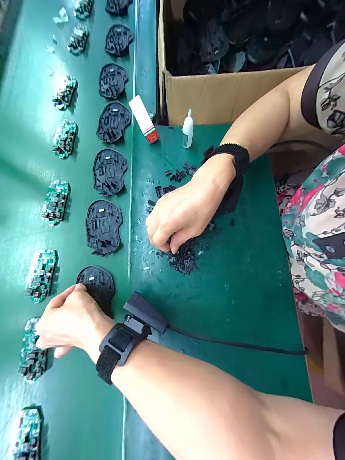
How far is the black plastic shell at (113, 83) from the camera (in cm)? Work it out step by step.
Edges: (113, 63), (113, 100)
True size: about 9.6 cm
Size in the image = 100 - 63 = 37 px
Focal length: about 150 px
Depth = focal length * true size / size in the image = 150 * 9.6 / 37 = 38.9 cm
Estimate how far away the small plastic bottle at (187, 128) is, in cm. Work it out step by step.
Edges: (189, 108), (189, 148)
True size: about 8.0 cm
Size in the image = 148 - 108 = 40 px
Depth = focal length * true size / size in the image = 150 * 8.0 / 40 = 30.0 cm
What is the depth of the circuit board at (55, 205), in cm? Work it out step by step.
Edges: (61, 181), (51, 225)
True size: about 9.8 cm
Size in the image = sqrt((61 - 51)^2 + (225 - 181)^2) = 45 px
Depth = focal length * true size / size in the image = 150 * 9.8 / 45 = 32.7 cm
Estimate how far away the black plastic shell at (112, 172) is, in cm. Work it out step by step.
Edges: (109, 148), (109, 196)
True size: about 10.5 cm
Size in the image = 196 - 148 = 48 px
Depth = focal length * true size / size in the image = 150 * 10.5 / 48 = 32.8 cm
